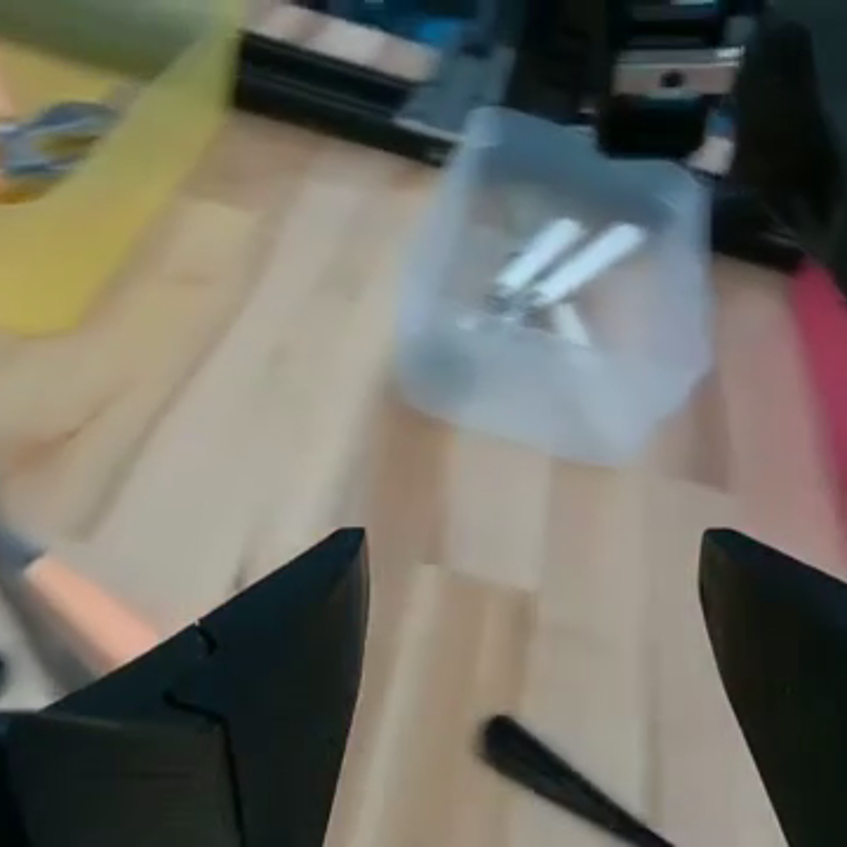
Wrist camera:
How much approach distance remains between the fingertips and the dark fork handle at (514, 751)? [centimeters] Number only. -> 9.4
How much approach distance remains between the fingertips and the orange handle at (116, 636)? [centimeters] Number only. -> 9.6
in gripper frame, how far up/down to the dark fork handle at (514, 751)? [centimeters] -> 12.1 down
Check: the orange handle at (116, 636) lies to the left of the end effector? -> yes
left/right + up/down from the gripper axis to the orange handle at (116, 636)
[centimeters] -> 11.6 left, 8.1 down
